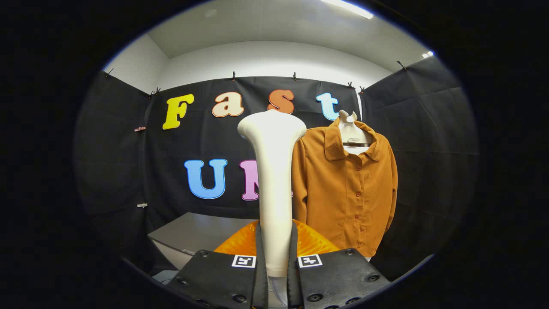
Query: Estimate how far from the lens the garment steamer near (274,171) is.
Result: The depth is 12.6 centimeters.
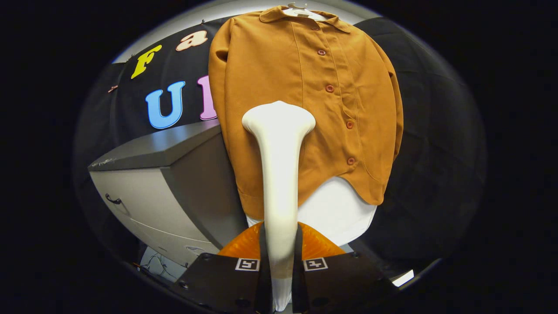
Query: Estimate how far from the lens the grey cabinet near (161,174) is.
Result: The depth is 10.7 centimeters.
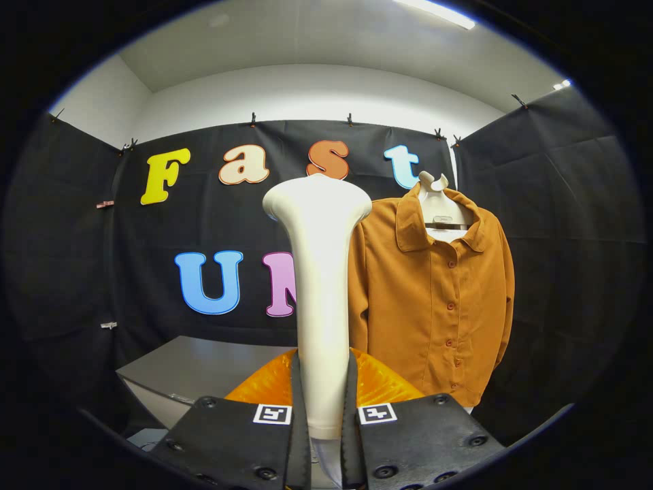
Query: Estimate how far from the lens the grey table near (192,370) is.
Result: The depth is 36.3 centimeters.
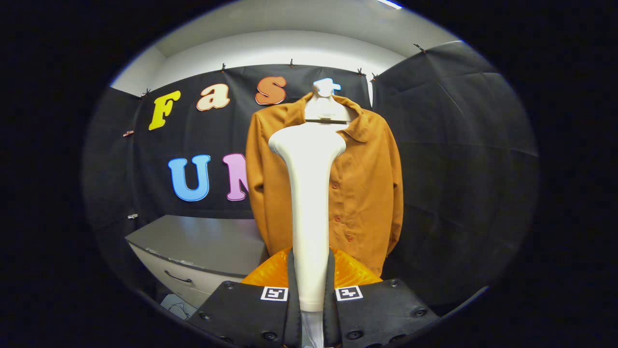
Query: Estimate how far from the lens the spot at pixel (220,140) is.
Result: The depth is 82.7 centimeters.
